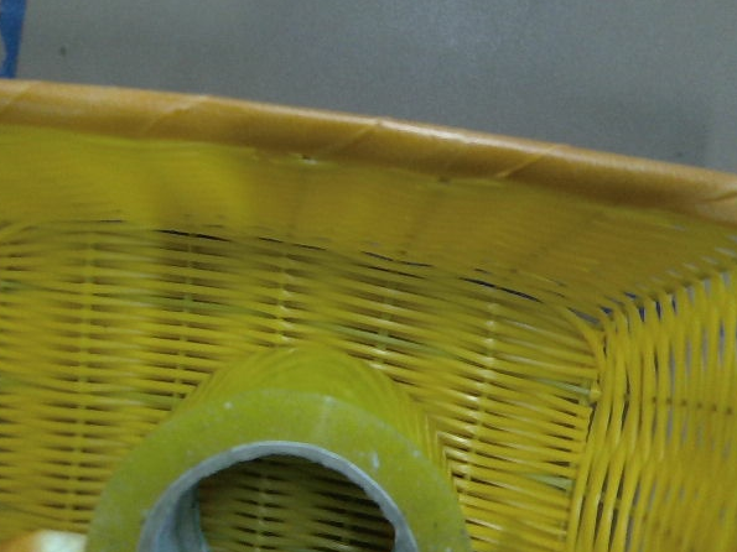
How far does the camera sit from the spot at [71, 115] in millimeters? Leave out the unit. -> 141
Is the separation between the spot at [414, 265] and the camera under 390 millimeters? Write 1 for yes and 0 for no. -> 1
Work out which of the spot at [628, 89] and the spot at [304, 155] is closer to the camera. -> spot at [304, 155]
Now find how far the spot at [486, 444] is from the spot at [310, 71]. I need it in millimeters. Leave out the unit. -> 149
Please tell me the depth of the spot at [486, 444] as seen from the camera. I need it in millimeters. Leave out the unit. -> 206
